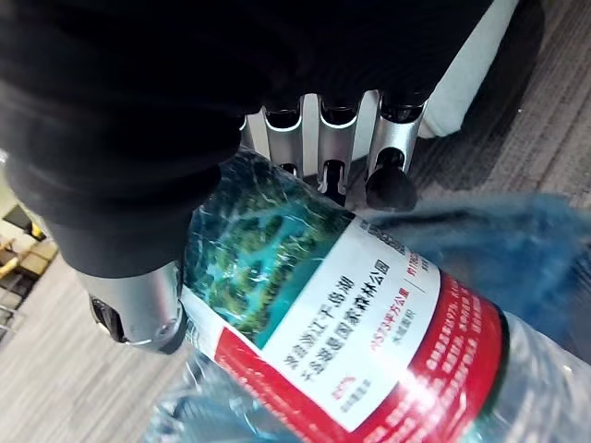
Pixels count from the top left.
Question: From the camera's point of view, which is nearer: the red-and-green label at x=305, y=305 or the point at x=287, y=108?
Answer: red-and-green label at x=305, y=305

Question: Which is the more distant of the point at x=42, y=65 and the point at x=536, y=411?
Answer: point at x=536, y=411

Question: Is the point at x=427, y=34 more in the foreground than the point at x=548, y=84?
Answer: yep

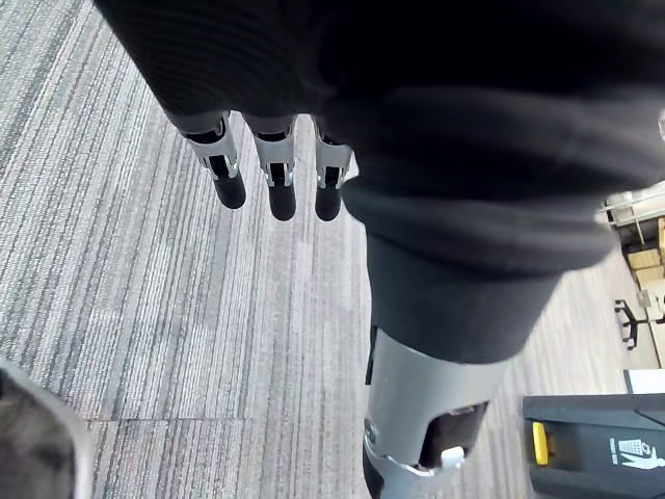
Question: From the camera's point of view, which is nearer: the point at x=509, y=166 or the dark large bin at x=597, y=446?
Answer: point at x=509, y=166

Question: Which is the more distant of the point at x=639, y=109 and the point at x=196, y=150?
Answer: point at x=196, y=150

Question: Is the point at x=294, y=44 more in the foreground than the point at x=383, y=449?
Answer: yep

